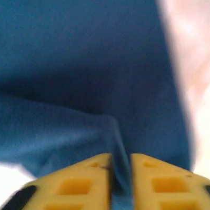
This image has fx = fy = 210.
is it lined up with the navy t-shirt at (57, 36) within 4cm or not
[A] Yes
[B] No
B

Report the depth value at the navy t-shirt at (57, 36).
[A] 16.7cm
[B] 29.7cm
A

